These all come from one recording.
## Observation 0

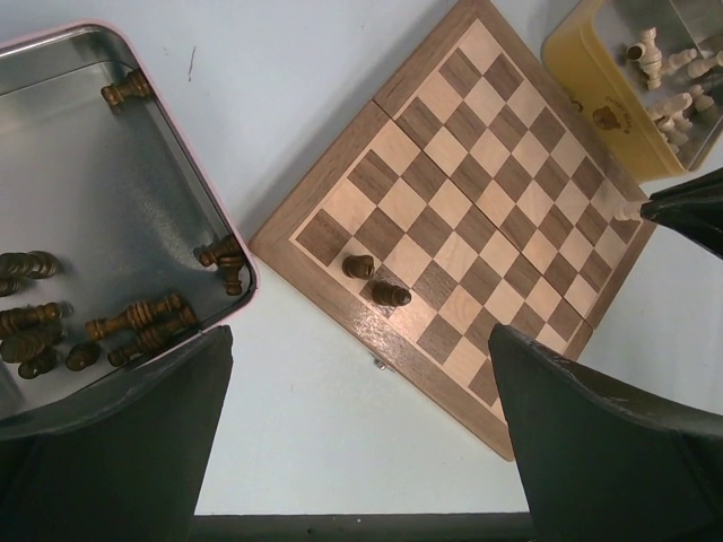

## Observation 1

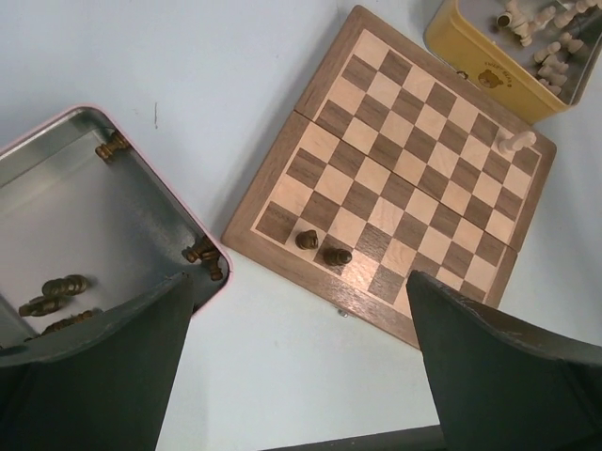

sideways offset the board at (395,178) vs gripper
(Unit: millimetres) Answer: 94 right
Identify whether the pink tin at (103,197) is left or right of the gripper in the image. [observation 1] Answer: left
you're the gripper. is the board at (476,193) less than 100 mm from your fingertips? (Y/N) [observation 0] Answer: N
